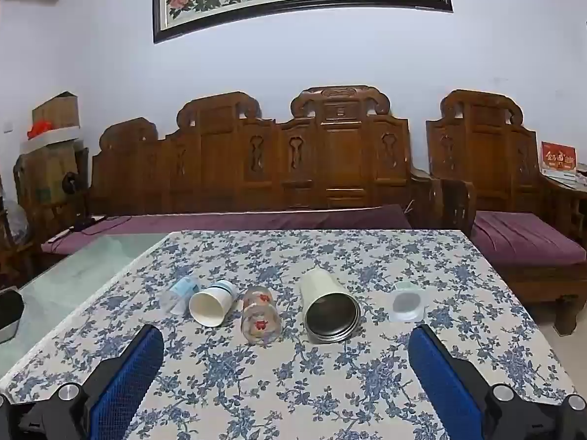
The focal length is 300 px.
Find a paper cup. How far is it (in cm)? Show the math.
Location: (209, 304)
Edges: (197, 292), (228, 310)
Apparent span = √((228 − 197)² + (310 − 292)²) = 36 px
Physical span ≈ 6.4 cm
Depth = focal length × physical span / apparent span = 300 × 6.4 / 36 = 53.3 cm
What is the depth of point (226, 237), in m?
0.947
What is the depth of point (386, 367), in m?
0.403
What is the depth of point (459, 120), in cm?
132.3
